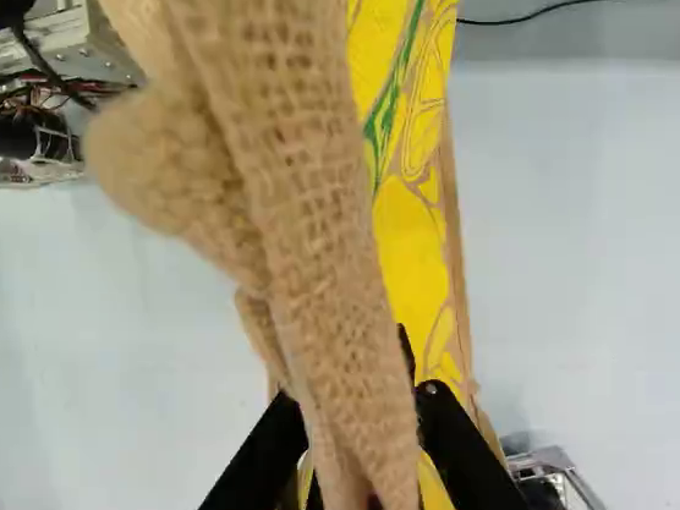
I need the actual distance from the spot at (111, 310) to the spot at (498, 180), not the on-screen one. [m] 0.890m
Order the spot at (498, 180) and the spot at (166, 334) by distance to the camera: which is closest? The spot at (498, 180)
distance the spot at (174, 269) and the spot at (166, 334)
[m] 0.154m
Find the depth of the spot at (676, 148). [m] 0.515m
